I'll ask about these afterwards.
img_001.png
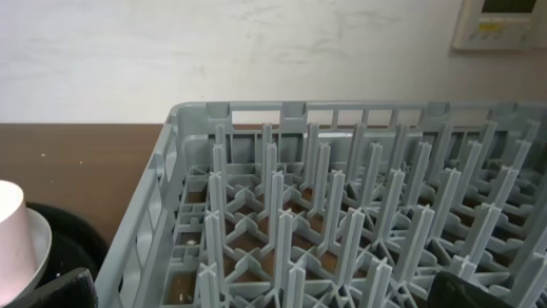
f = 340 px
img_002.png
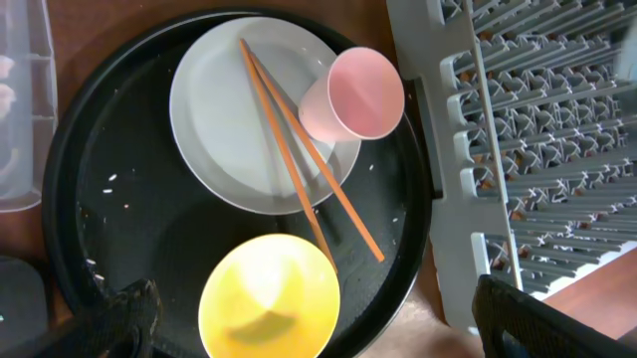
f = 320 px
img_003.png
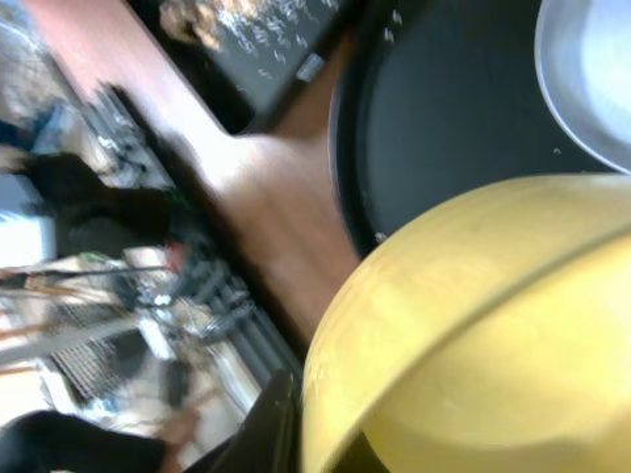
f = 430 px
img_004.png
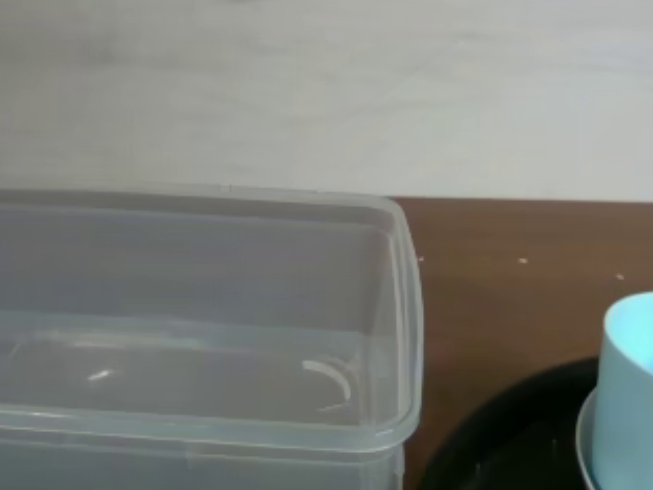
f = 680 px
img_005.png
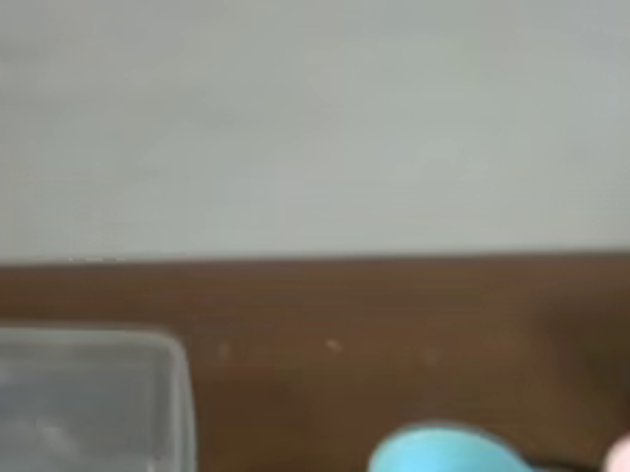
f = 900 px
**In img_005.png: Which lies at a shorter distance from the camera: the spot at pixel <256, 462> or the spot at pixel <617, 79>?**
spot at pixel <256, 462>

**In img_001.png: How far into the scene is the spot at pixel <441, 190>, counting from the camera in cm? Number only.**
32.2

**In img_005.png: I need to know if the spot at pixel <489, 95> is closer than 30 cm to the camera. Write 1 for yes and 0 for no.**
0

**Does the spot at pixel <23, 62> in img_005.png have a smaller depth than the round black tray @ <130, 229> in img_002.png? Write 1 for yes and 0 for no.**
0

